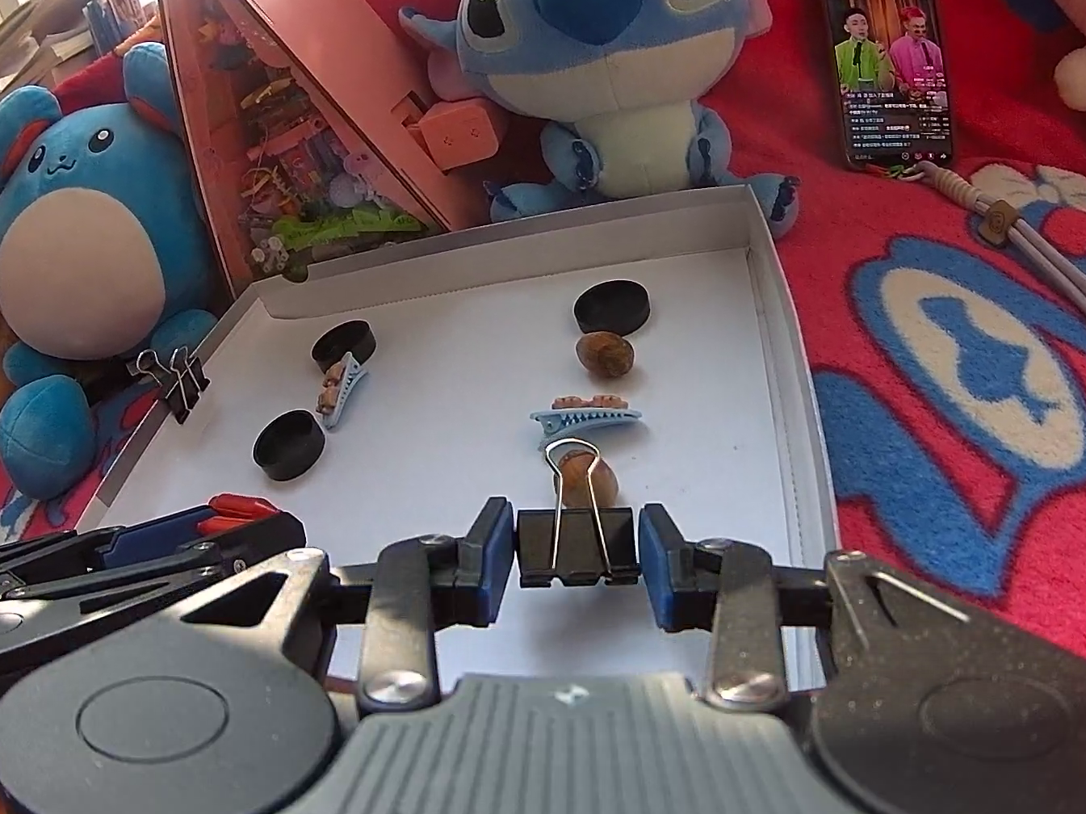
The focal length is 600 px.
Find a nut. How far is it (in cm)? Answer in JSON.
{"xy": [605, 355], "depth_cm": 23.1}
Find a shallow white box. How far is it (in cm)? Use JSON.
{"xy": [471, 312], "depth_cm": 30.0}
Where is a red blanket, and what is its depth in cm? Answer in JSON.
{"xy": [1000, 454], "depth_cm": 16.3}
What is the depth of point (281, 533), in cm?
18.1
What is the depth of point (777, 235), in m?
0.28
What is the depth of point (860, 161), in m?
0.33
